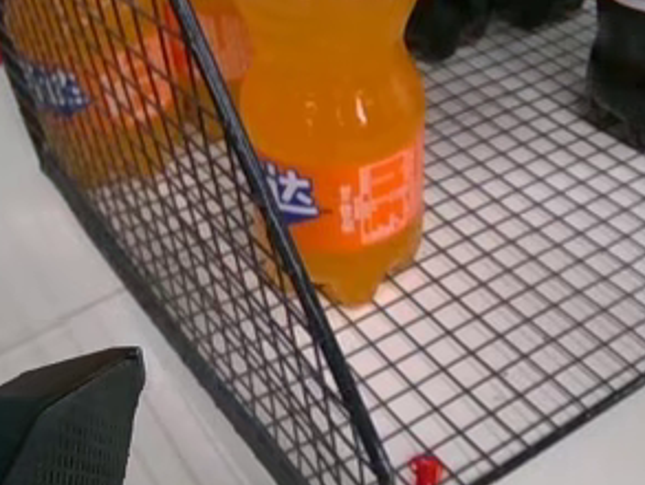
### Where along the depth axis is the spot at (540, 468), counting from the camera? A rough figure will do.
Roughly 26 cm from the viewpoint.

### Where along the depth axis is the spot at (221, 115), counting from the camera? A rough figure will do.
Roughly 18 cm from the viewpoint.

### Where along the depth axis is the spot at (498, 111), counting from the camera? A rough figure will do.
Roughly 41 cm from the viewpoint.

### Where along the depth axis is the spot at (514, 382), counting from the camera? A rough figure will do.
Roughly 29 cm from the viewpoint.

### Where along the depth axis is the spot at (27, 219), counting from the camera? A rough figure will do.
Roughly 38 cm from the viewpoint.

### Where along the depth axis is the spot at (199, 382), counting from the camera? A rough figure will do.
Roughly 30 cm from the viewpoint.

